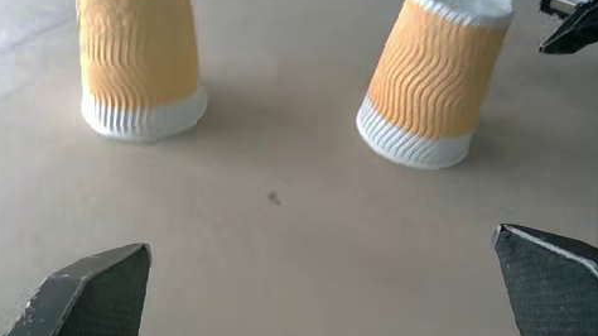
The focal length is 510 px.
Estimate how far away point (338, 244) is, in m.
0.228
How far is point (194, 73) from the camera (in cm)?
27.1
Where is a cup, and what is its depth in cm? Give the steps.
Position in the image: (419, 113)
Opposite edges: (383, 52), (487, 86)
Apparent size = √((487 - 383)² + (86 - 52)²) = 109 px
Physical size ≈ 5.7 cm
Distance = focal length × physical size / apparent size = 510 × 5.7 / 109 = 26.7 cm
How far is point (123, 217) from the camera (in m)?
0.222
